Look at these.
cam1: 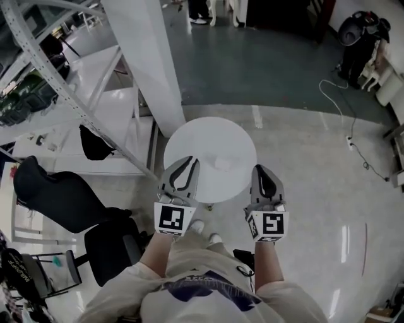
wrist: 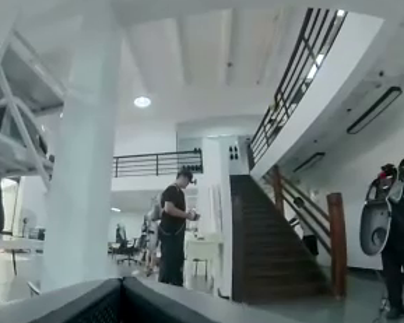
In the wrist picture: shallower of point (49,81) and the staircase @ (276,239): Point (49,81)
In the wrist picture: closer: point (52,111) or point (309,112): Point (52,111)
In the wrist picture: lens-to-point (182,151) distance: 20.3 ft
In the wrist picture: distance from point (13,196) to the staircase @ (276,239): 21.4 ft
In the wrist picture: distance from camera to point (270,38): 16.8 ft
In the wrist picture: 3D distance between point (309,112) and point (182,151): 12.3 ft
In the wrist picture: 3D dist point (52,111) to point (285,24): 18.2 ft
